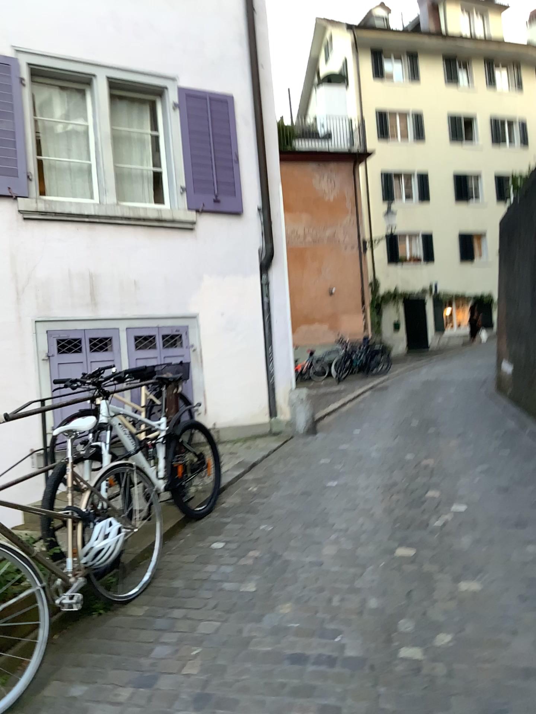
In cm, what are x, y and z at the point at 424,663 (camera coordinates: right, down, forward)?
(61, 121, 229)

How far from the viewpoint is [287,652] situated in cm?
243

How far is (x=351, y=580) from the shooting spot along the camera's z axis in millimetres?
3053

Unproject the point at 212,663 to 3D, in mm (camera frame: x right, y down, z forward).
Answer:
(-218, 1255, 2373)

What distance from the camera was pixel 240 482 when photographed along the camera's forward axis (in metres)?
4.91

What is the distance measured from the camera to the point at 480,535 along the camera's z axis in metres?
3.52

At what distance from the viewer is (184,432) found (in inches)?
164

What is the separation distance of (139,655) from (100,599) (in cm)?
50

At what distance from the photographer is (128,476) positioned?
3.21m

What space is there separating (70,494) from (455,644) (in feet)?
6.21

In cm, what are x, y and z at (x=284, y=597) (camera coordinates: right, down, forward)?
(9, 121, 291)

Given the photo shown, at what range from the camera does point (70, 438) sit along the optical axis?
9.65ft

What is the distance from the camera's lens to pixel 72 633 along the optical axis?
2.63m

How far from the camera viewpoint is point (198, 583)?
10.2ft
